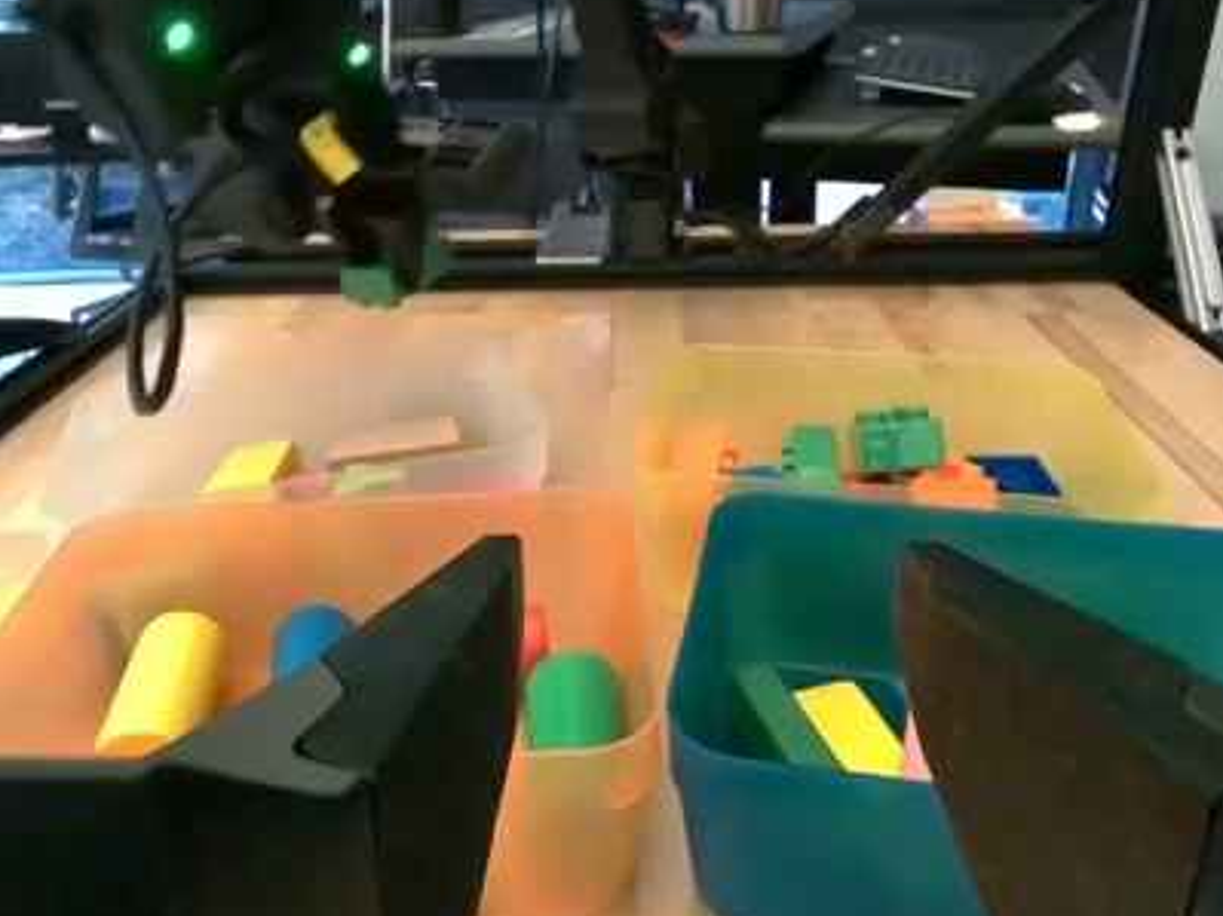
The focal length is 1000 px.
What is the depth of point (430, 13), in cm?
113.9
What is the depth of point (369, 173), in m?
0.442
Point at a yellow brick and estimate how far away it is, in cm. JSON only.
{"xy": [847, 721], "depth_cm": 30.5}
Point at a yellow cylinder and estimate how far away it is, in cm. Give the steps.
Pixel: (167, 690)
Endpoints: (123, 672), (209, 707)
Size in pixels = √((209 - 123)² + (707 - 672)²) = 93 px
Physical size ≈ 2.9 cm
Depth = focal length × physical size / size in pixels = 1000 × 2.9 / 93 = 31.2 cm
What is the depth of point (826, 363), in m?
0.455
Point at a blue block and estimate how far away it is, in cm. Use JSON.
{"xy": [1019, 470], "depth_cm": 42.5}
